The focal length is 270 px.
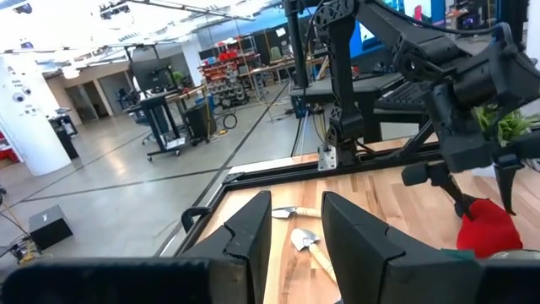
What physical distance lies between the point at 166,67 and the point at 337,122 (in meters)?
4.090

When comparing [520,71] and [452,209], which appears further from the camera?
[452,209]

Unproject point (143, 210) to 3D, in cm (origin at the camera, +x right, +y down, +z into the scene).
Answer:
(-133.4, 58.3, 282.3)

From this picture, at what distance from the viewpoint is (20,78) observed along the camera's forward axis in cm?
435.2

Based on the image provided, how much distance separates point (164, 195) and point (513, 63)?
316.2cm

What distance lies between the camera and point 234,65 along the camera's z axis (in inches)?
206.90

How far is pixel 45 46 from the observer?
448.9 centimetres

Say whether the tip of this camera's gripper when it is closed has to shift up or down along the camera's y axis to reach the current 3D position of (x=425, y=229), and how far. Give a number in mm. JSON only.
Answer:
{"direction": "down", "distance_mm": 113}

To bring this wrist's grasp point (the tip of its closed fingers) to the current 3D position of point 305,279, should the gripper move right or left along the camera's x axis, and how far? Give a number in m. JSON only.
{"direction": "right", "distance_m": 0.045}

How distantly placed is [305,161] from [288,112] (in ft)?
13.088

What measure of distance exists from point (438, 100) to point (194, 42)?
538.0cm

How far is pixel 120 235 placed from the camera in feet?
8.197

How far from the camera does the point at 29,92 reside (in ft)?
14.600

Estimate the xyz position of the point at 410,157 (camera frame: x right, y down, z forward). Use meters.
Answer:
(0.349, 0.008, 0.688)

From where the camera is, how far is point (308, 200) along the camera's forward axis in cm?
66.5

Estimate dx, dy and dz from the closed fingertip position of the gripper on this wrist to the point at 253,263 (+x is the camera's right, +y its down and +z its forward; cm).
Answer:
(-1.5, 0.7, -4.4)

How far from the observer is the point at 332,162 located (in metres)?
0.750

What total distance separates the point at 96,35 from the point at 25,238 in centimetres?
355.4

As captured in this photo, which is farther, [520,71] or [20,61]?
[20,61]

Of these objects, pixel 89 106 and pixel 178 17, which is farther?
pixel 89 106

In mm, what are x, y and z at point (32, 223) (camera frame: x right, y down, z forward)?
(-2456, 705, 2767)

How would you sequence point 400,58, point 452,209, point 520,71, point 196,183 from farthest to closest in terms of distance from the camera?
point 196,183
point 452,209
point 400,58
point 520,71

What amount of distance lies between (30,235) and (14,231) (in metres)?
0.637

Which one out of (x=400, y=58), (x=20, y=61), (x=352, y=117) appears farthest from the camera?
(x=20, y=61)

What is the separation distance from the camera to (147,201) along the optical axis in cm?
300.4

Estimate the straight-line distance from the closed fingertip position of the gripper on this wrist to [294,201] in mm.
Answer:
577

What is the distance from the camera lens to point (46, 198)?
3.910m
